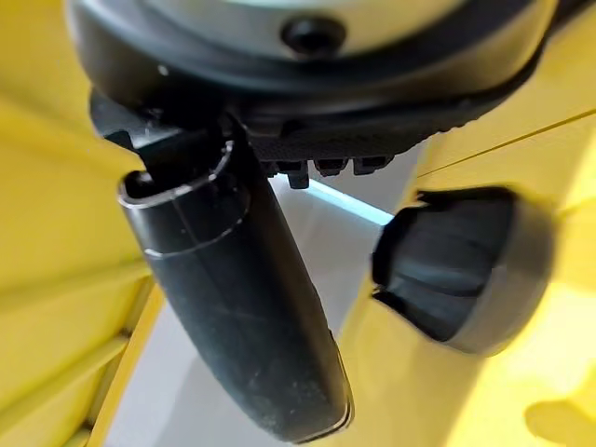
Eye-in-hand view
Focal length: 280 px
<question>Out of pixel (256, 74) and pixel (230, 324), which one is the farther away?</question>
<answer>Pixel (230, 324).</answer>
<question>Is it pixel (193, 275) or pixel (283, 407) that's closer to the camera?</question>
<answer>Pixel (193, 275).</answer>
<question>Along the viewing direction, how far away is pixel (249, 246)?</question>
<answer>7.2 cm.</answer>
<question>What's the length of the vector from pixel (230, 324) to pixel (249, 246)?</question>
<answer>2.3 cm.</answer>
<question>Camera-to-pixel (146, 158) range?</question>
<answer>6.2 cm.</answer>
